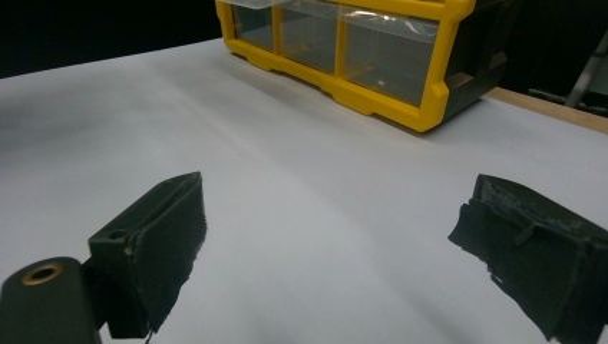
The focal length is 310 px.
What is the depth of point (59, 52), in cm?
66.7
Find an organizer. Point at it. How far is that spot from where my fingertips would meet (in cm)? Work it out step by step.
Where the fingertips would meet: pixel (327, 189), depth: about 11.2 cm
Organizer: pixel (403, 58), depth: about 29.9 cm
Forward = object depth - fingertip depth = 29.9 - 11.2 = 18.7 cm
Right of the fingertips: about 8.8 cm
Down from the fingertips: about -11.6 cm
Total distance = sqrt(forward^2 + right^2 + down^2) = sqrt(18.7^2 + 8.8^2 + (-11.6)^2) = 23.7 cm
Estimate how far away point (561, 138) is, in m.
0.311
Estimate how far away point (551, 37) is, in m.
1.358
